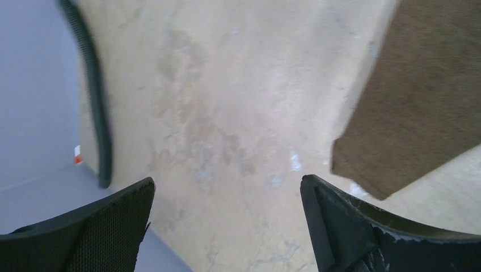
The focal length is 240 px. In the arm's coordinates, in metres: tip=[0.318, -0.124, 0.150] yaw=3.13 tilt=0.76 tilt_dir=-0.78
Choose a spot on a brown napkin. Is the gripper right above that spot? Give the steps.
Brown napkin: pixel (413, 127)
Going straight down, the gripper lands at: (309, 128)
Gap right in the picture ≈ 0.088 m
Gap up in the picture ≈ 0.024 m
Picture right, in the arm's axes = (cos(yaw), sin(yaw)) = (cos(3.13), sin(3.13)) = (-1.000, 0.012)
Picture up, in the arm's axes = (-sin(yaw), cos(yaw)) = (-0.012, -1.000)
Move = gap right · picture right + gap up · picture up = 0.088 · (-1.000, 0.012) + 0.024 · (-0.012, -1.000) = (-0.088, -0.023) m
Goal = tip + move = (0.318, -0.124) + (-0.088, -0.023) = (0.230, -0.147) m
Distance to move = √((-0.088)² + (-0.023)²) = 0.091 m
Lined up (within 0.02 m)? 0.091 ≥ 0.02, so no
